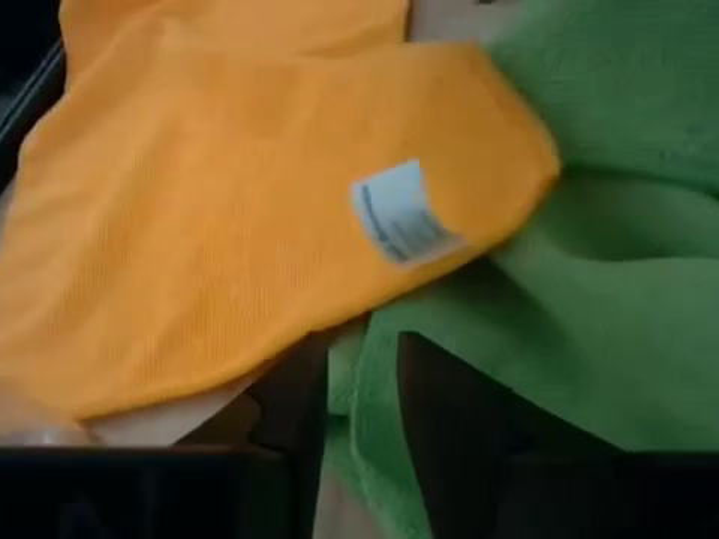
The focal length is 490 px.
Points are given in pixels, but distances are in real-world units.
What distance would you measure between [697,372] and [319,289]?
4.77 inches

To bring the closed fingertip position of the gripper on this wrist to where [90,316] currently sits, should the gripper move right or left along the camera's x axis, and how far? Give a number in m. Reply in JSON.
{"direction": "left", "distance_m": 0.131}

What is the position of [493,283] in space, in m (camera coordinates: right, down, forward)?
(0.039, 0.004, 0.146)

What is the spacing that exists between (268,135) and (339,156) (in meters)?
0.056

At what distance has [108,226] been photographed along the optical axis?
25.6cm

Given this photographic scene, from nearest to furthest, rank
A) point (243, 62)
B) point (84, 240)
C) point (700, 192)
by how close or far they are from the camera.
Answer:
point (700, 192), point (84, 240), point (243, 62)

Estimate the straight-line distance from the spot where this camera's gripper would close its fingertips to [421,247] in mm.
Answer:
41

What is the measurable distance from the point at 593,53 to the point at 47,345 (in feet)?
0.813

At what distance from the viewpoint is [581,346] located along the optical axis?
116mm

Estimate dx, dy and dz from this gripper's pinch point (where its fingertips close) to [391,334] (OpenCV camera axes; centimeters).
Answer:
(0.7, -0.1, 3.4)

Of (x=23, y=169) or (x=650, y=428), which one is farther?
(x=23, y=169)

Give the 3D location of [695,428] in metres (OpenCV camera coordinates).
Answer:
(0.065, 0.031, 0.098)

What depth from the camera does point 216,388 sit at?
0.602 feet

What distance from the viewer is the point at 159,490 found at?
0.033 m

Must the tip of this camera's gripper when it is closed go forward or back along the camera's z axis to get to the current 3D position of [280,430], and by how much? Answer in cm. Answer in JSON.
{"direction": "back", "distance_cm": 4.8}

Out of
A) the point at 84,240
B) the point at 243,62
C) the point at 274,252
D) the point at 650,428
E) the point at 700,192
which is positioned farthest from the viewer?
the point at 243,62

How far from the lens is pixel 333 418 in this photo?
14.2cm

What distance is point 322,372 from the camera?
8.4 cm

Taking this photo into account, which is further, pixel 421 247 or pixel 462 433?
pixel 421 247

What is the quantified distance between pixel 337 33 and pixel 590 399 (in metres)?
0.255

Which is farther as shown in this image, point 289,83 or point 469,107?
point 289,83

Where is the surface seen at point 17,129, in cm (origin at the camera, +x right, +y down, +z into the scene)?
(-24.6, -10.1, 33.0)

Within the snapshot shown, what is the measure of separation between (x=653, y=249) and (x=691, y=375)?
41 millimetres

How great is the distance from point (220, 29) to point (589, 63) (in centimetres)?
28.8

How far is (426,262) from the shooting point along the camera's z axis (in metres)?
0.142

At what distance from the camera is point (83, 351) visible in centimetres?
21.1

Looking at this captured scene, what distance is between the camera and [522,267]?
0.128 meters
